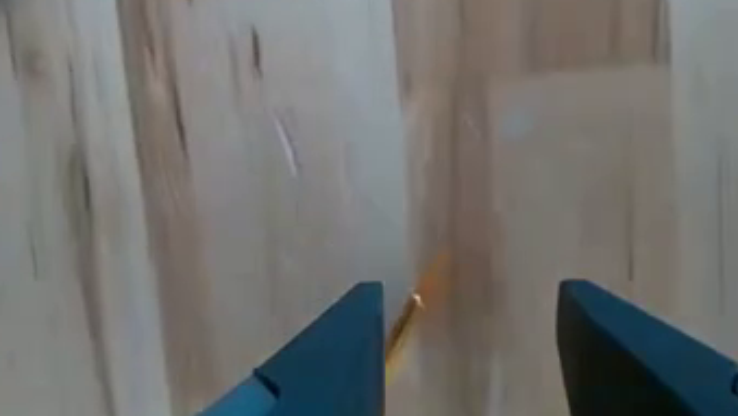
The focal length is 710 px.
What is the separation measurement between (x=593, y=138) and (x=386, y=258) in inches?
1.53

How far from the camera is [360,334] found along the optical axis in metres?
0.084

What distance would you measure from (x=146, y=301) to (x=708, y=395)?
0.293 feet

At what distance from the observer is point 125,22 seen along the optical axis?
114 mm

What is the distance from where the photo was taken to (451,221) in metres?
0.115

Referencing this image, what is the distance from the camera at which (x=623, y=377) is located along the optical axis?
3.07 inches

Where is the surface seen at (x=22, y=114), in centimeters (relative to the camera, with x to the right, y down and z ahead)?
(-5.6, -1.5, 11.8)

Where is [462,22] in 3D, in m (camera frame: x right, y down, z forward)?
(0.015, -0.029, 0.110)

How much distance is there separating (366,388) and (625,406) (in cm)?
2.9

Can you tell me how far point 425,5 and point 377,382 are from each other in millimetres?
58

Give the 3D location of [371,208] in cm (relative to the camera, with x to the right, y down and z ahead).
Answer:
(0.1, 0.0, 11.6)

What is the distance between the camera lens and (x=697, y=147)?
0.110 meters

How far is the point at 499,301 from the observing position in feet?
0.384

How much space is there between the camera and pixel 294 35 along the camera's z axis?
11.3 cm

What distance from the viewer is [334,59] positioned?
0.113m

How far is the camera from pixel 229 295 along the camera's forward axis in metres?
0.120
